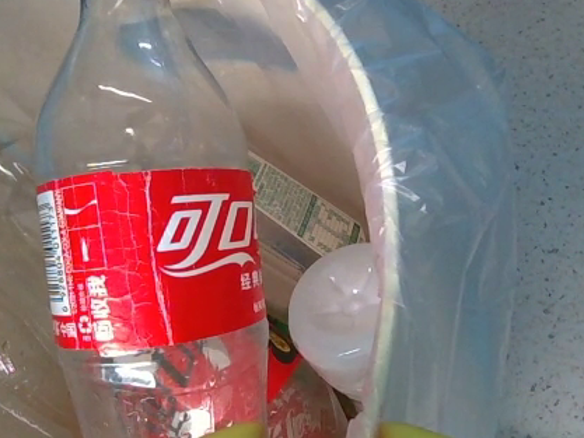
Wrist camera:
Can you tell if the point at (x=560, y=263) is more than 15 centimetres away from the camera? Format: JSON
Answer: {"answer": true}
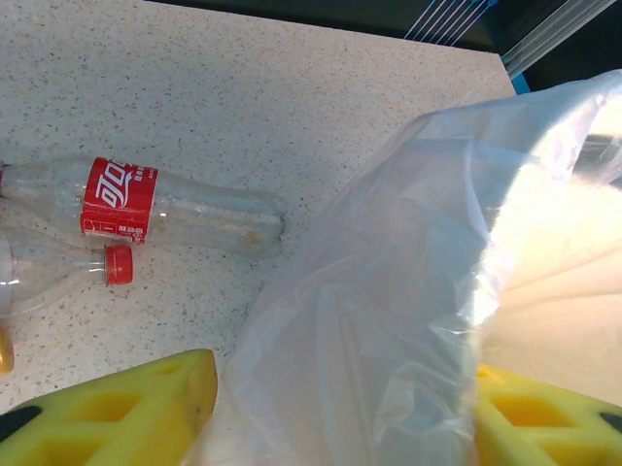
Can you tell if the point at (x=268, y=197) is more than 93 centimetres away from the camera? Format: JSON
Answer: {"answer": false}
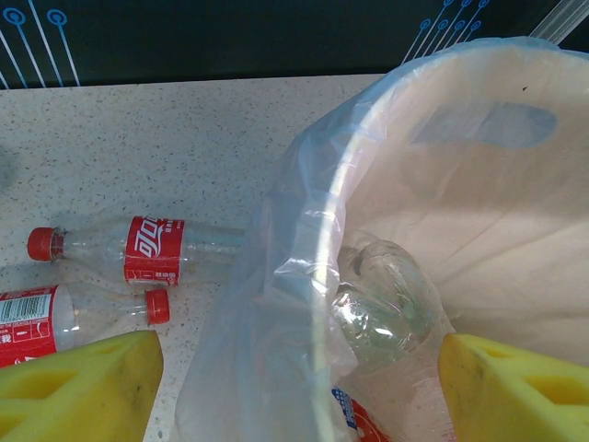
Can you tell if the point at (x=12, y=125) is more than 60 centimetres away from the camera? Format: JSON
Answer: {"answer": false}
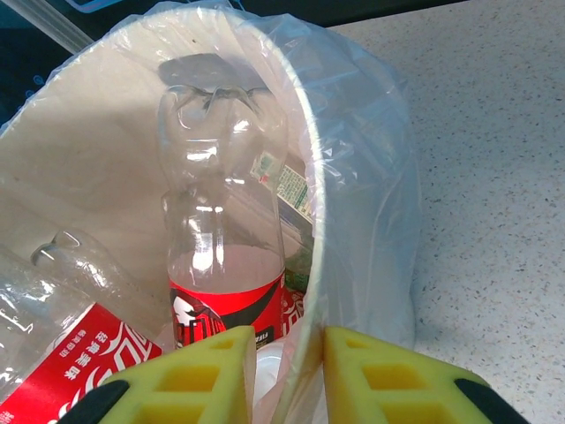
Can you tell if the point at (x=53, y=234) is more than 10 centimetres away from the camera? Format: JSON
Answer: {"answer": true}
